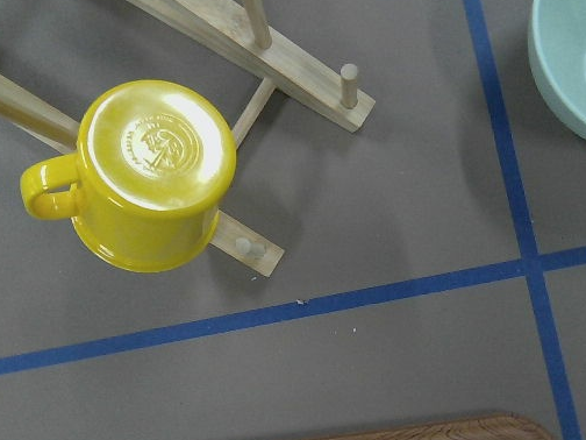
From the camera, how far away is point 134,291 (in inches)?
13.09

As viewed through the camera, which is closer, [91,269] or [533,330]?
[533,330]

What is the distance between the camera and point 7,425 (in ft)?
1.084

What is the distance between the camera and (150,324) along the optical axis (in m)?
0.329

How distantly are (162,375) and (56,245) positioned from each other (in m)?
0.106

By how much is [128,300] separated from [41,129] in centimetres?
11.8

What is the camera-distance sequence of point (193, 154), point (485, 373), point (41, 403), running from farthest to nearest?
point (41, 403) > point (485, 373) > point (193, 154)

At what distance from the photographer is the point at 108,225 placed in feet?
0.784

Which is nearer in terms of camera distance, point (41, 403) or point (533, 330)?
point (533, 330)

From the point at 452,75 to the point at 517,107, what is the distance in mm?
43

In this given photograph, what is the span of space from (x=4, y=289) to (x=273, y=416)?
7.39 inches

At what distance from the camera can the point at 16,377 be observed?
0.334 meters

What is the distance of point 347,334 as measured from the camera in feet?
1.036

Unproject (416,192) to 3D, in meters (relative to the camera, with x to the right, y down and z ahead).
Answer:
(0.074, -0.016, 0.321)

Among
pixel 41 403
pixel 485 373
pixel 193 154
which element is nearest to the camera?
pixel 193 154

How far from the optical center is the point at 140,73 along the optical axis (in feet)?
1.137

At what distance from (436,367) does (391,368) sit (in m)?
0.026

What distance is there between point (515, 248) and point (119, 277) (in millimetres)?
239

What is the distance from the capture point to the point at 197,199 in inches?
8.92

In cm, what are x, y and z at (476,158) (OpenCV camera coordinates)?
(10.8, -3.6, 32.0)

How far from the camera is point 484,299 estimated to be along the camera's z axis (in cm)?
31.0

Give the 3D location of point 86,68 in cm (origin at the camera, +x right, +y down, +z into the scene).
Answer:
(-13.1, -9.7, 35.1)
